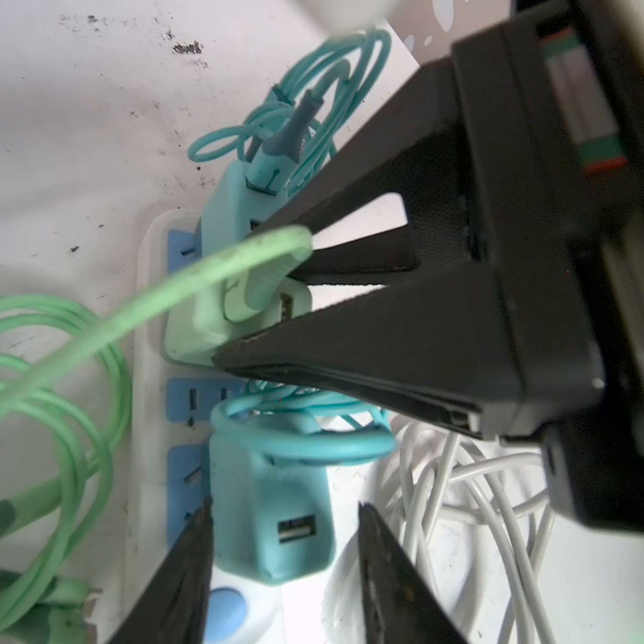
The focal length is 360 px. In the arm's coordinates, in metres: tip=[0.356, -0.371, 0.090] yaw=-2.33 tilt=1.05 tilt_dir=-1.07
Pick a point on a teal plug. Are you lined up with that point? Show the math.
Teal plug: at (272, 501)
Going straight down, the gripper lands at: (266, 520)
Gap right in the picture: about 0.002 m
Gap up in the picture: about 0.004 m
Picture right, in the arm's axes = (cos(yaw), sin(yaw)) = (cos(-2.33), sin(-2.33)) = (-0.688, -0.725)
Picture up, in the arm's axes = (-sin(yaw), cos(yaw)) = (0.725, -0.688)
Move = gap right * picture right + gap up * picture up = 0.002 * (-0.688, -0.725) + 0.004 * (0.725, -0.688) = (0.002, -0.004) m
Goal = tip + move = (0.356, -0.371) + (0.002, -0.004) = (0.358, -0.375) m
Length of the move = sqrt(0.002^2 + (-0.004)^2) = 0.004 m
Lined up (within 0.02 m)? 0.004 < 0.02, so yes
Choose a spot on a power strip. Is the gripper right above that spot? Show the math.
Power strip: at (151, 390)
Going straight down, the gripper lands at: (266, 520)
Gap right in the picture: about -0.031 m
Gap up in the picture: about 0.044 m
Picture right, in the arm's axes = (cos(yaw), sin(yaw)) = (cos(-2.33), sin(-2.33)) = (-0.688, -0.725)
Picture up, in the arm's axes = (-sin(yaw), cos(yaw)) = (0.725, -0.688)
Move = gap right * picture right + gap up * picture up = -0.031 * (-0.688, -0.725) + 0.044 * (0.725, -0.688) = (0.053, -0.008) m
Goal = tip + move = (0.356, -0.371) + (0.053, -0.008) = (0.409, -0.379) m
Length of the move = sqrt(0.053^2 + (-0.008)^2) = 0.054 m
Lined up (within 0.02 m)? 0.054 >= 0.02, so no
